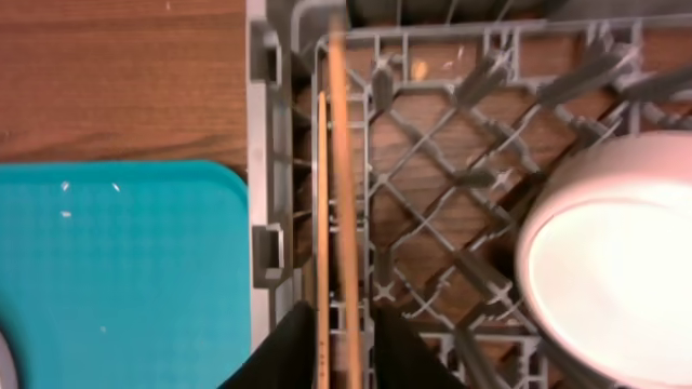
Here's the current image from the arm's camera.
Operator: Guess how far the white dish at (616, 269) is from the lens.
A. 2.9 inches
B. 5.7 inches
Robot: B
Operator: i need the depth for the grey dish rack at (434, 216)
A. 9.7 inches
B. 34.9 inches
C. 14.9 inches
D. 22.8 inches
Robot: A
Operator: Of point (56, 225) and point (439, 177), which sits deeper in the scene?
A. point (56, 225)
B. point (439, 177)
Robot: A
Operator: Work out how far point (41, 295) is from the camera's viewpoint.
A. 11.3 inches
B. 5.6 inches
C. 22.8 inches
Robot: A
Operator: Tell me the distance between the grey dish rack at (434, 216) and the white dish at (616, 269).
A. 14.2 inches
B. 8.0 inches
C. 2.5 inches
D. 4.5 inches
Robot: D
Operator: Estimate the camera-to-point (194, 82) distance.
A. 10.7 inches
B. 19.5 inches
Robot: A
